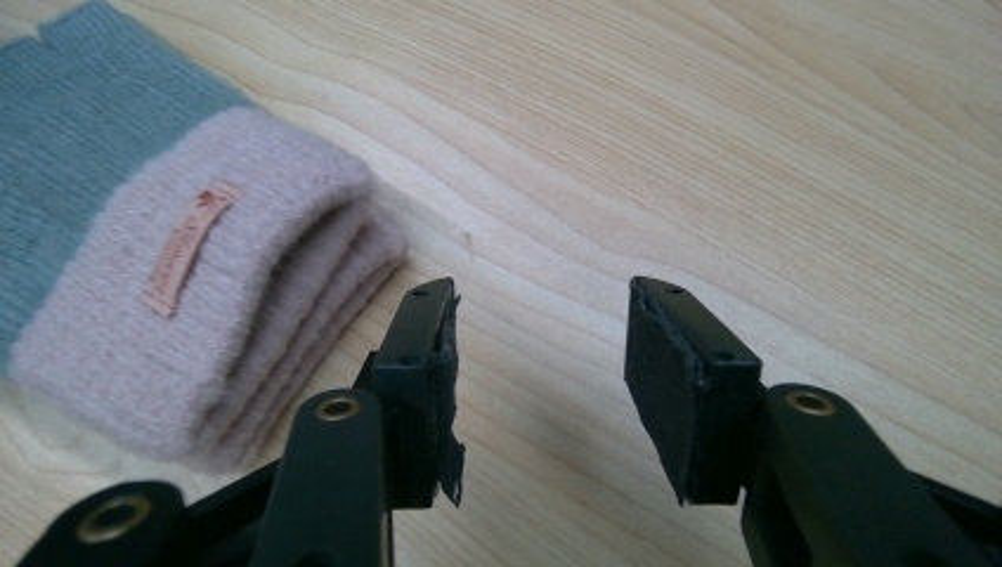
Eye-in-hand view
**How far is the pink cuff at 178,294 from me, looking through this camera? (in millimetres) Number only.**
110

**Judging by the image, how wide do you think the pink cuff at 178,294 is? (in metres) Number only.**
0.079

